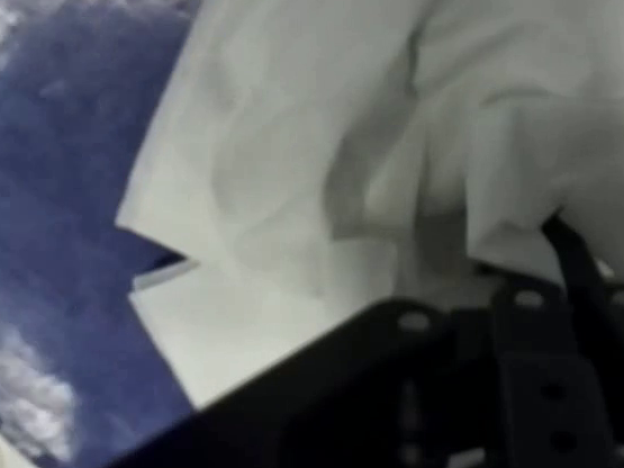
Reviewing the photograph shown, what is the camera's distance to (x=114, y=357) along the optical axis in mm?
176

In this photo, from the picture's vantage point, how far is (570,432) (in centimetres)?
9.0

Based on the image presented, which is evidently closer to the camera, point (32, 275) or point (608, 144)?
point (608, 144)

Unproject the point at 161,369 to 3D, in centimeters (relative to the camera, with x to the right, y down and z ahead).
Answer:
(-3.1, 2.8, 17.7)

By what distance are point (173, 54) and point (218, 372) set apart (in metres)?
0.07

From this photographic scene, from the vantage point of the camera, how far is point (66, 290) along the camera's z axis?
171 millimetres

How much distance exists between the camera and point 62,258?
168 mm

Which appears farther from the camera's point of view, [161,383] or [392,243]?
[161,383]

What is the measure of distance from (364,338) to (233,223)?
48 millimetres

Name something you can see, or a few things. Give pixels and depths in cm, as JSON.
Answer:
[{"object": "wipe", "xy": [526, 2], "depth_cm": 14.3}, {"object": "book", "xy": [45, 135], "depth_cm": 15.8}]

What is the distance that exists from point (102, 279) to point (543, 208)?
0.09 m

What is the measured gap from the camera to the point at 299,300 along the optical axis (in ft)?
0.54

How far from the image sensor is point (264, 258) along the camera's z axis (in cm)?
15.9

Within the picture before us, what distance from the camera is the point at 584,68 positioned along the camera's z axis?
0.469 feet

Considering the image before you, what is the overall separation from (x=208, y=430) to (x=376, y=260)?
6.2 cm

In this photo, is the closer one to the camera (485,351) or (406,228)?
(485,351)

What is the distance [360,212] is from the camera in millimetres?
156

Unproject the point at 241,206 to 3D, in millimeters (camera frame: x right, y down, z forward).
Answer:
(-13, -5, 155)
